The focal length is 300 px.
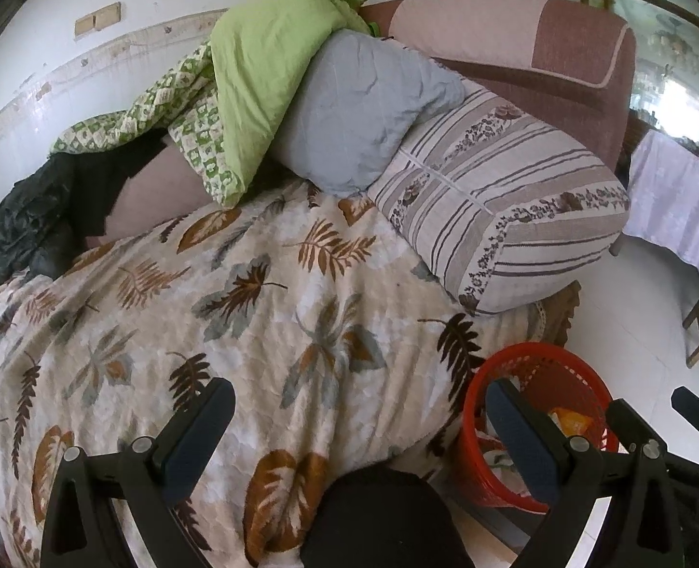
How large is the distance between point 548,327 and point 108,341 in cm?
69.9

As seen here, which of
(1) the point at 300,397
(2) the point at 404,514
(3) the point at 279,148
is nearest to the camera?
(2) the point at 404,514

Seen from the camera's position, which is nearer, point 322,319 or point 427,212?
point 322,319

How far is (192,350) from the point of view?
332 millimetres

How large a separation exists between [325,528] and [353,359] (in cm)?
18.5

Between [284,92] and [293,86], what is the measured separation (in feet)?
0.074

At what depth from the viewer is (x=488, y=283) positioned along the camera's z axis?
0.314 metres

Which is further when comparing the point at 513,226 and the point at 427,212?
the point at 427,212

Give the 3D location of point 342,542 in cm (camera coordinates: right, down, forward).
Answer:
(-0.9, 22.6, 18.6)

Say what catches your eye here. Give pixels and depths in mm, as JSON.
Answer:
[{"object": "leaf-print blanket", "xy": [266, 320], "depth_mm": 366}, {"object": "grey pillow", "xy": [363, 122], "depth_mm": 528}, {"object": "striped bolster", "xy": [502, 204], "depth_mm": 321}]

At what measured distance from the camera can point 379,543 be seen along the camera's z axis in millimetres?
178

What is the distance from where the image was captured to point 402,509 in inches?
8.33

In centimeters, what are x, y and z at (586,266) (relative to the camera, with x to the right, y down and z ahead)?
(32.2, -2.8, 30.8)

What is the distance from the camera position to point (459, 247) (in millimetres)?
346

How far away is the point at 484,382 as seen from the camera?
0.284m

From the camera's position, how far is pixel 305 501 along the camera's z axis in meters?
0.217

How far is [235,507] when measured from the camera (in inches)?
7.89

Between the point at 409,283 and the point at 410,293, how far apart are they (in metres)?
0.021
